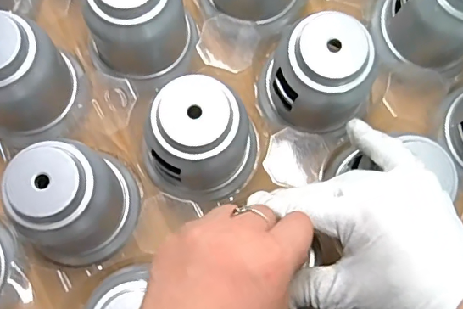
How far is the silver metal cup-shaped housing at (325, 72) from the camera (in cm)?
35.5
